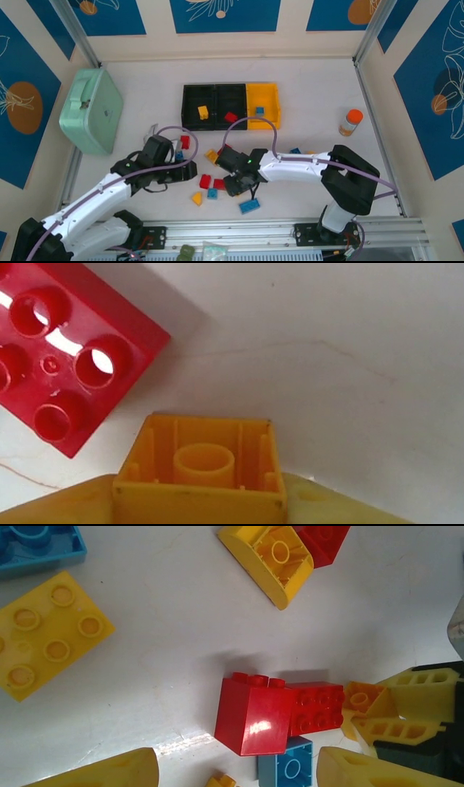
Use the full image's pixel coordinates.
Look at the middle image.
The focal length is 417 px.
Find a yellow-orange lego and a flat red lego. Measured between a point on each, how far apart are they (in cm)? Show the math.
Yellow-orange lego: at (200, 476), depth ≈ 8.3 cm
Flat red lego: at (30, 332), depth ≈ 8.3 cm
Gap across the image ≈ 4.4 cm
Depth gap = 8.3 − 8.3 = 0.0 cm
Distance = √(gap across the image² + depth gap²) = √(4.4² + 0.0²) = 4.4 cm
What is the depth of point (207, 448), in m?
0.092
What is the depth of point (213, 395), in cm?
10.3
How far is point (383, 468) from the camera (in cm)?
10.2
